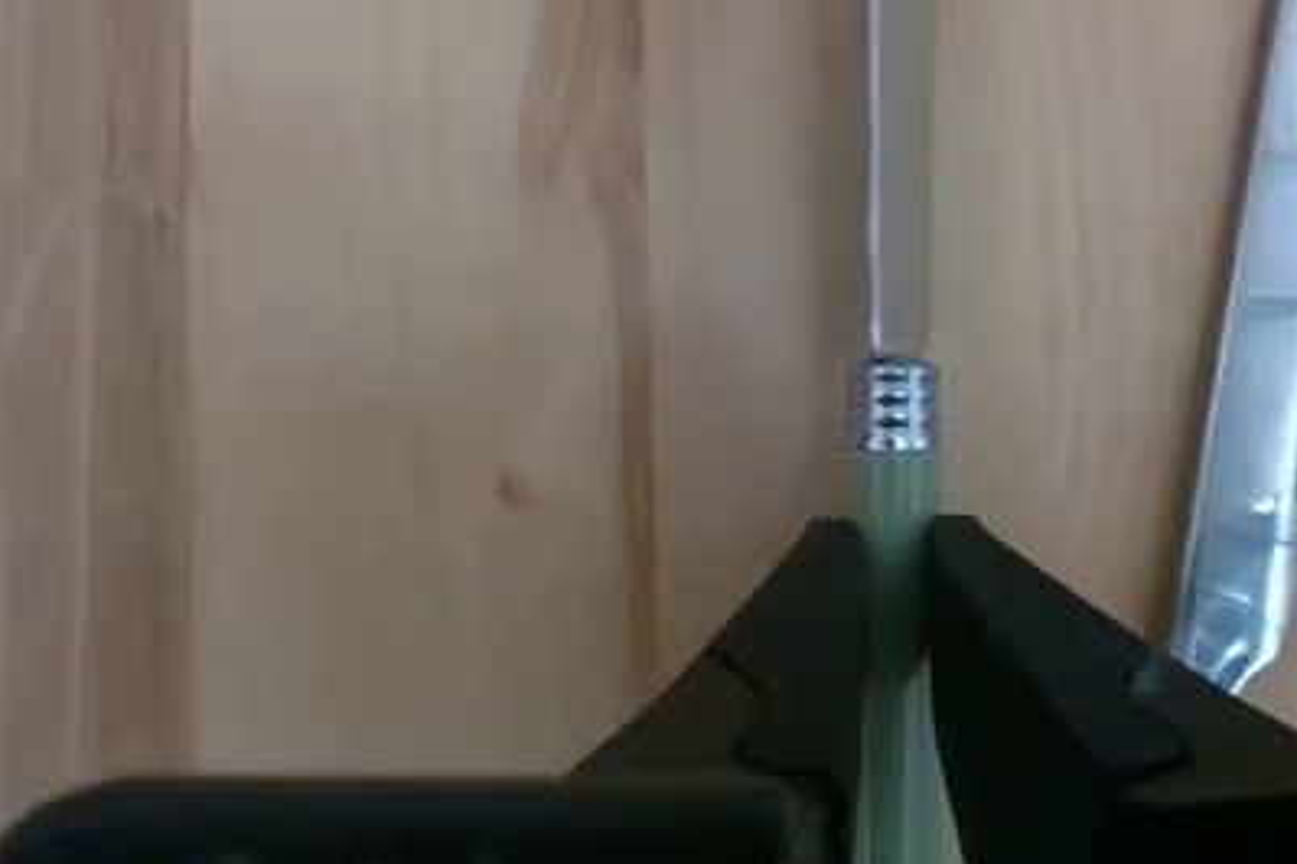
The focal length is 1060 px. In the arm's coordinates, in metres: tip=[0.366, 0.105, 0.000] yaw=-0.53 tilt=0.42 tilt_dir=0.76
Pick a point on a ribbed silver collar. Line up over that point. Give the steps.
Ribbed silver collar: at (897, 399)
Where the gripper would land: (863, 543)
Error right in the image: about 0.002 m
Error up in the image: about 0.016 m
Image right, in the arm's axes = (cos(yaw), sin(yaw)) = (cos(-0.53), sin(-0.53)) = (0.863, -0.506)
Image up, in the arm's axes = (-sin(yaw), cos(yaw)) = (0.506, 0.863)
Move = error right * image right + error up * image up = 0.002 * (0.863, -0.506) + 0.016 * (0.506, 0.863) = (0.010, 0.013) m
Goal = tip + move = (0.366, 0.105) + (0.010, 0.013) = (0.376, 0.118) m
Distance to move = sqrt(0.010^2 + 0.013^2) = 0.016 m
Lined up before the move (within 0.02 m)? 0.016 < 0.02, so yes
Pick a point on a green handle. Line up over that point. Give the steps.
Green handle: at (884, 487)
Where the gripper would land: (863, 543)
Error right in the image: about 0.000 m
Error up in the image: about 0.007 m
Image right, in the arm's axes = (cos(yaw), sin(yaw)) = (cos(-0.53), sin(-0.53)) = (0.863, -0.506)
Image up, in the arm's axes = (-sin(yaw), cos(yaw)) = (0.506, 0.863)
Move = error right * image right + error up * image up = 0.000 * (0.863, -0.506) + 0.007 * (0.506, 0.863) = (0.004, 0.006) m
Goal = tip + move = (0.366, 0.105) + (0.004, 0.006) = (0.370, 0.111) m
Distance to move = sqrt(0.004^2 + 0.006^2) = 0.007 m
Lined up before the move (within 0.02 m)? 0.007 < 0.02, so yes
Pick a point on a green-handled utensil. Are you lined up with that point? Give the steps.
Green-handled utensil: at (878, 177)
Where the gripper would land: (863, 543)
Error right in the image: about 0.002 m
Error up in the image: about 0.042 m
Image right, in the arm's axes = (cos(yaw), sin(yaw)) = (cos(-0.53), sin(-0.53)) = (0.863, -0.506)
Image up, in the arm's axes = (-sin(yaw), cos(yaw)) = (0.506, 0.863)
Move = error right * image right + error up * image up = 0.002 * (0.863, -0.506) + 0.042 * (0.506, 0.863) = (0.023, 0.035) m
Goal = tip + move = (0.366, 0.105) + (0.023, 0.035) = (0.389, 0.140) m
Distance to move = sqrt(0.023^2 + 0.035^2) = 0.042 m
Lined up (within 0.02 m)? 0.042 >= 0.02, so no
